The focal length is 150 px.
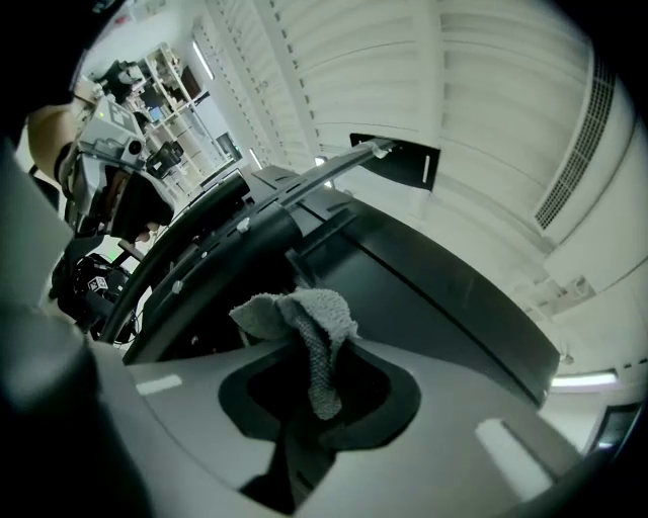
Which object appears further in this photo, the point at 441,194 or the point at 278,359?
the point at 441,194

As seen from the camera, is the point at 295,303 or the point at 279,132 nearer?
the point at 295,303

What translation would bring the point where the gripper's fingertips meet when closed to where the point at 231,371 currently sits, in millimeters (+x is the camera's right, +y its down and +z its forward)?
(-30, -8, -60)

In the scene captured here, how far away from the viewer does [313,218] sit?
1.104 ft

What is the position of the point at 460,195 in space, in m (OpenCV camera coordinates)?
(1.193, -0.550, 1.036)

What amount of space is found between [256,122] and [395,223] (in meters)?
4.508

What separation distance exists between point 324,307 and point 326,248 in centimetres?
18.8

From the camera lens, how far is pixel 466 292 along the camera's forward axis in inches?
7.23

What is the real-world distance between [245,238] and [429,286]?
246mm

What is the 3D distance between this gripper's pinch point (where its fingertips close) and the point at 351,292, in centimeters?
11.5

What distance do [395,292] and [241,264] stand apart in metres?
0.195

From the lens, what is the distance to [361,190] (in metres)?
2.054

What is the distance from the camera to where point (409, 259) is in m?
0.235

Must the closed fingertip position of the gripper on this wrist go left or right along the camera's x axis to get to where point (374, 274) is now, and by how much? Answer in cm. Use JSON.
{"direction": "right", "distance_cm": 8.1}

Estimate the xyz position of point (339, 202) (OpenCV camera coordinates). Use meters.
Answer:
(0.036, -0.136, 0.364)

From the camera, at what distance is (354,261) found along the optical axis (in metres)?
0.245

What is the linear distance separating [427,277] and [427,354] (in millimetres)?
112

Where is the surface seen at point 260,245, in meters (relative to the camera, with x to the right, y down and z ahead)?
(-0.059, -0.012, 0.133)

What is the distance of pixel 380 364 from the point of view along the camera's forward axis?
0.202 feet

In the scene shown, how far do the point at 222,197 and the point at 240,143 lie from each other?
4.891 meters

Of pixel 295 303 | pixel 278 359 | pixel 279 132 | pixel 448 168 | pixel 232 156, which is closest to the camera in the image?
pixel 278 359

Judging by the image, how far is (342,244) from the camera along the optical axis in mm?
273

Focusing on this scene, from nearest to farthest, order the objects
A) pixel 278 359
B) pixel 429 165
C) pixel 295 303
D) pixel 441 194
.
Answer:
pixel 278 359
pixel 295 303
pixel 429 165
pixel 441 194

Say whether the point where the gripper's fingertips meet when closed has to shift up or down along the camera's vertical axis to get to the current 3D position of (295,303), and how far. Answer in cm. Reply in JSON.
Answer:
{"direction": "up", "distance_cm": 2.6}

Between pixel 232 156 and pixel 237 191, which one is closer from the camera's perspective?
pixel 237 191

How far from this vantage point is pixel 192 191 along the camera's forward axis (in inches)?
126.79

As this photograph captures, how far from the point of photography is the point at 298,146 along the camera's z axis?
2435mm
